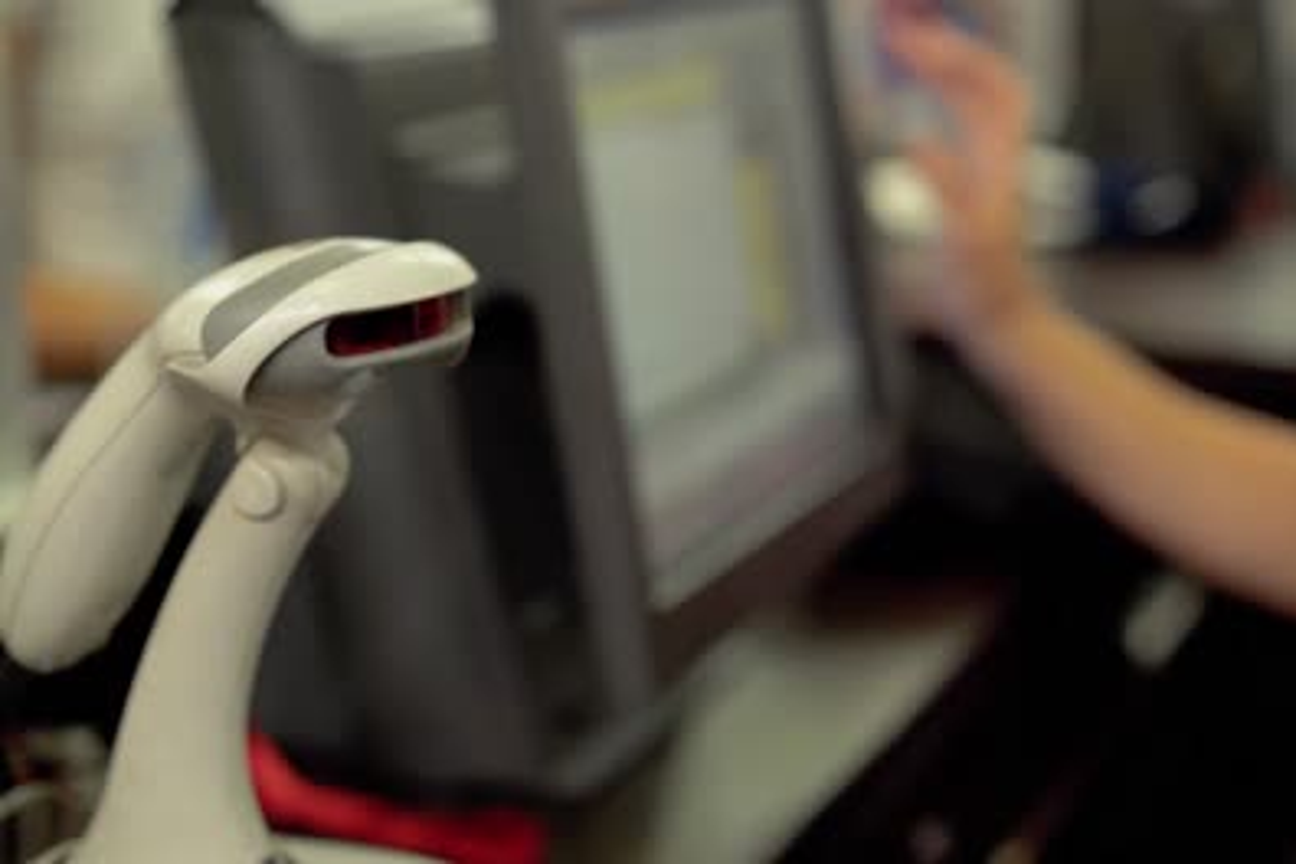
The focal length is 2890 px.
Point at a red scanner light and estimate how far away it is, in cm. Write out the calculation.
Location: (391, 328)
Endpoints: (325, 342), (456, 312)
Apparent size = √((456 − 325)² + (342 − 312)²) = 134 px
Physical size ≈ 4.5 cm
Distance = focal length × physical size ÷ apparent size = 2890 × 4.5 ÷ 134 = 97.1 cm
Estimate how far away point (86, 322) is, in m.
1.344
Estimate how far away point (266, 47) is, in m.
1.157
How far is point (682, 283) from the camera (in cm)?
127.7
